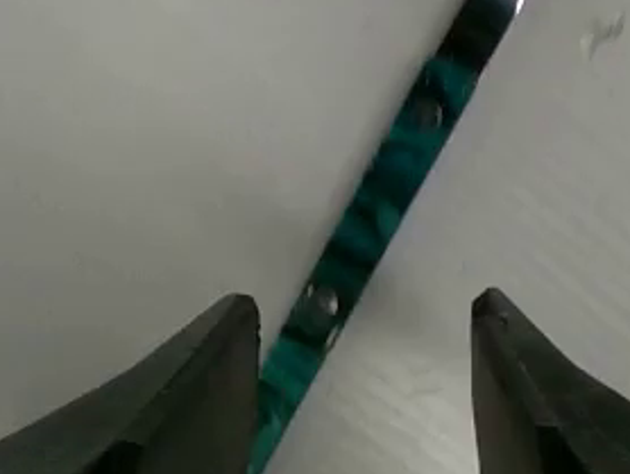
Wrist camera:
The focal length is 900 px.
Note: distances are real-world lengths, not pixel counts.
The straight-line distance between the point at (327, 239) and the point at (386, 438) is 0.047 metres.
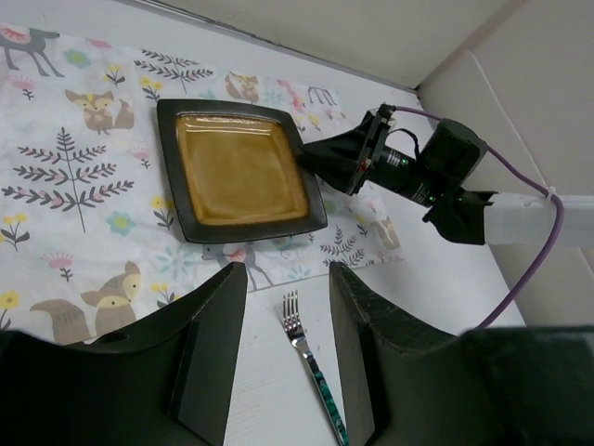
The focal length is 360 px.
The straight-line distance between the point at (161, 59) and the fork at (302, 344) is 0.419 metres.
